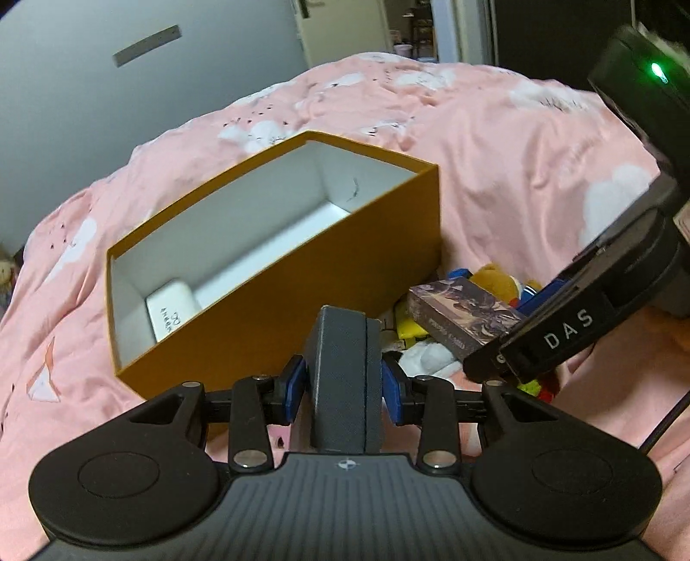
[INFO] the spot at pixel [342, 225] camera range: 21.6 cm
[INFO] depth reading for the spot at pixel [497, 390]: 8.8 cm
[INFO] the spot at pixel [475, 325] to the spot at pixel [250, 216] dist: 31.1 cm
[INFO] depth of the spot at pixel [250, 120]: 64.4 cm
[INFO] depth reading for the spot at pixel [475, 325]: 18.8 cm
